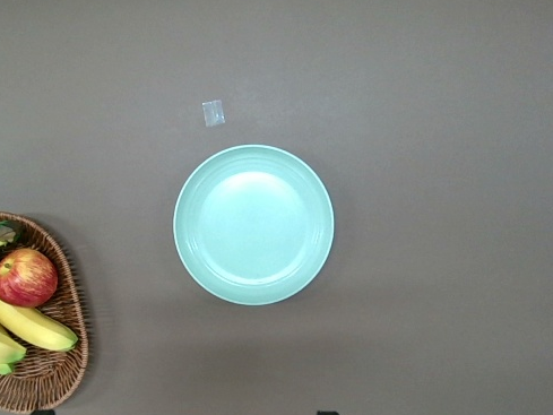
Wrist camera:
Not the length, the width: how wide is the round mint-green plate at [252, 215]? 8 inches
